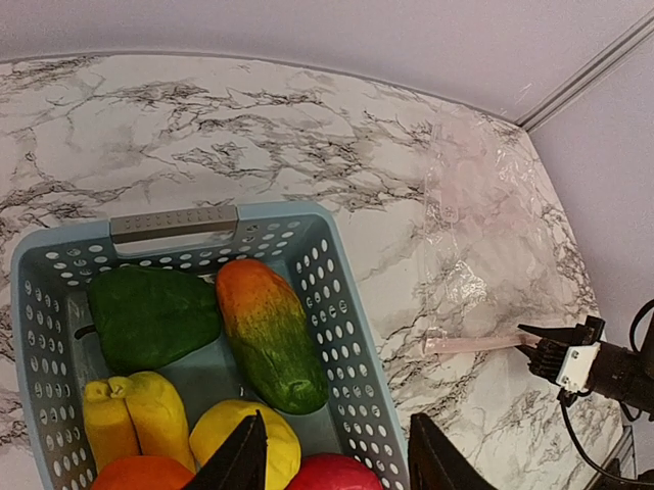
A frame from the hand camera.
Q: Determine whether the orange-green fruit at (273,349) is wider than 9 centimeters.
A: no
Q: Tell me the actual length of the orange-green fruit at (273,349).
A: 11.2 centimeters
